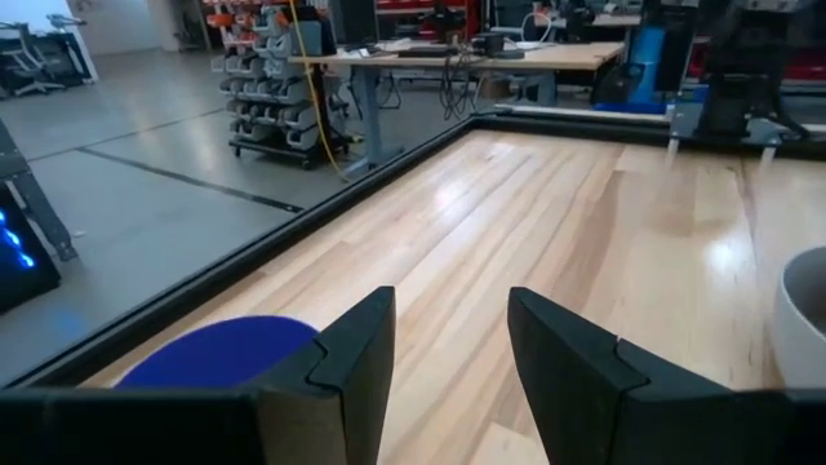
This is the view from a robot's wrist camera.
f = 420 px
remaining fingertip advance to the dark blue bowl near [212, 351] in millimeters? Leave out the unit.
110
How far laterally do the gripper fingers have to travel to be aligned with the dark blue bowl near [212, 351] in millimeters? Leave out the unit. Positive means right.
-131
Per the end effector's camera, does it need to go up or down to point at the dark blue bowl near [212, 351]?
down
